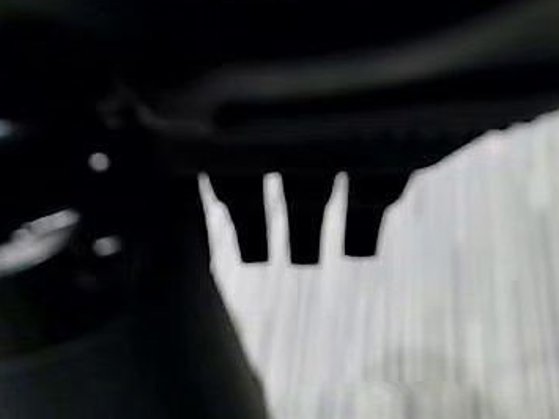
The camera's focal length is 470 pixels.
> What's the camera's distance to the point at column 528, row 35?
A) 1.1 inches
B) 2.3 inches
B) 2.3 inches
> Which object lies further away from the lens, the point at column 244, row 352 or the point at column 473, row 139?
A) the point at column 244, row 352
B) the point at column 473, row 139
A) the point at column 244, row 352
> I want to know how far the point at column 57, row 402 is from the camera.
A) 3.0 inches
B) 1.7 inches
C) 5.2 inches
A) 3.0 inches
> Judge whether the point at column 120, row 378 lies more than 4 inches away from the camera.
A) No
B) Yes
A) No
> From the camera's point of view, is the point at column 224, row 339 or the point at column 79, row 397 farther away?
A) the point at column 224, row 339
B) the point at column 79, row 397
A) the point at column 224, row 339
